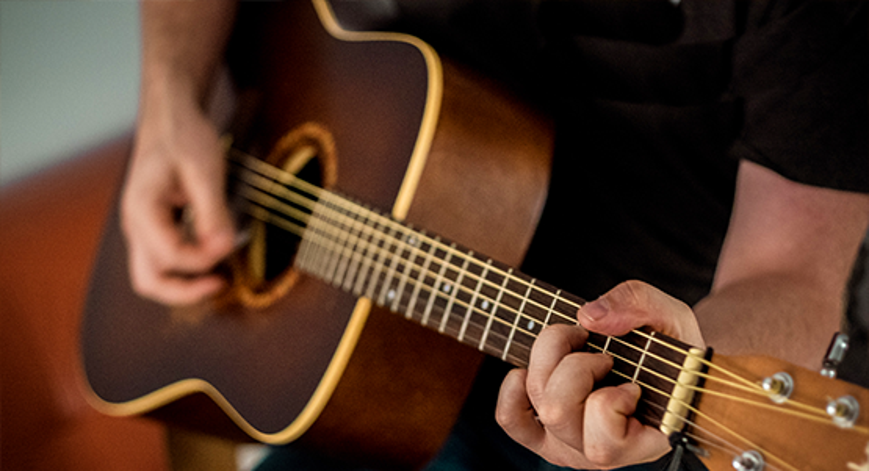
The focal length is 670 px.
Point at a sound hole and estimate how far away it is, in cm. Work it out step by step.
Position in the image: (274, 237)
Opposite edges: (249, 305), (317, 124)
Span in the image = √((317 − 249)² + (305 − 124)²) = 193 px
Physical span ≈ 14.0 cm
Depth = focal length × physical span / span in the image = 670 × 14.0 / 193 = 48.6 cm
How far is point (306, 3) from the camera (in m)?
0.542
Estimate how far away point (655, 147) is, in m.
0.361
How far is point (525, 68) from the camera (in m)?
0.475
